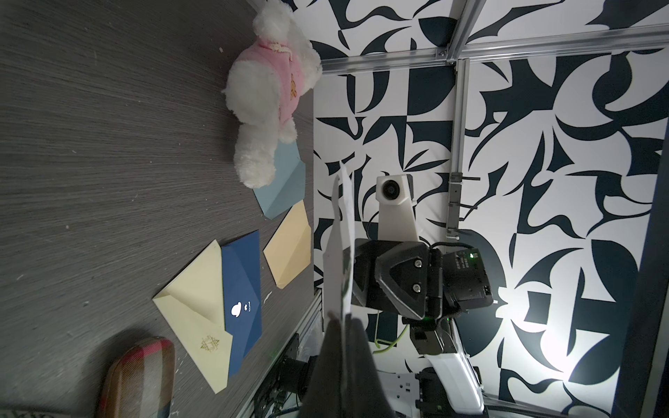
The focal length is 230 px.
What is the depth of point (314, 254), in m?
0.876
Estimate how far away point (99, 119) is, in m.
0.224
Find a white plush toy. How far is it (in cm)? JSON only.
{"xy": [267, 90], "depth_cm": 27.6}
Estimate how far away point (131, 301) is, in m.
0.258
